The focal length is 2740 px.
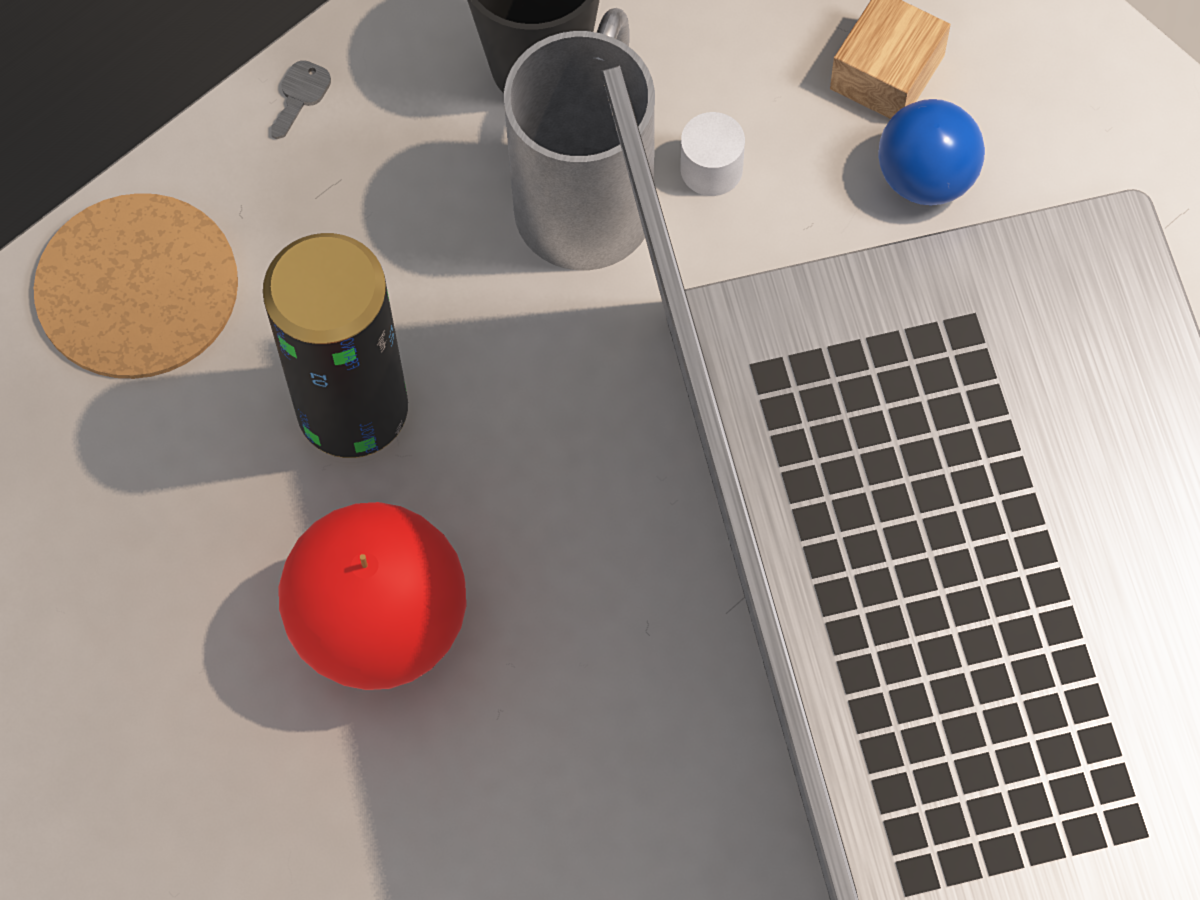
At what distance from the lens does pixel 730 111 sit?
4.467ft

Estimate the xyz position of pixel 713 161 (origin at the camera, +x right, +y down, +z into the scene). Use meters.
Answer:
(0.055, -0.139, 1.318)

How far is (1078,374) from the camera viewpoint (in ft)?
4.231

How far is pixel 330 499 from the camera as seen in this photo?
4.208 feet

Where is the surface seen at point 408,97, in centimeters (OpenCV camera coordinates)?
(-9.6, -17.6, 136.7)

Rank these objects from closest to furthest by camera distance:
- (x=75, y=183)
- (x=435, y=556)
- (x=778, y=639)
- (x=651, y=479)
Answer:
1. (x=778, y=639)
2. (x=435, y=556)
3. (x=651, y=479)
4. (x=75, y=183)

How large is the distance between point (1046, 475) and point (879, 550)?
0.087m

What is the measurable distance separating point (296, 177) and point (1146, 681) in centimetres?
47.6

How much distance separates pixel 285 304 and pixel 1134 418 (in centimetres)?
40.2

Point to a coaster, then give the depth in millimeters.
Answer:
[135, 286], 1323 millimeters

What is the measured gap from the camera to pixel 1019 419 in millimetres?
1281

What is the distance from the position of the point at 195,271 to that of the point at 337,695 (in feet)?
0.745

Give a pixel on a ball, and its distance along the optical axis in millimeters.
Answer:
(931, 152), 1297 millimeters

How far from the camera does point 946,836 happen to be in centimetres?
120.2

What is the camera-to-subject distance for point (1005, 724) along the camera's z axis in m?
1.221

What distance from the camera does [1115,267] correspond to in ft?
4.302

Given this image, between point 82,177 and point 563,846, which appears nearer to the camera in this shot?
point 563,846

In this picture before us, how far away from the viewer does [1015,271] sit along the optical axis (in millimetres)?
1311
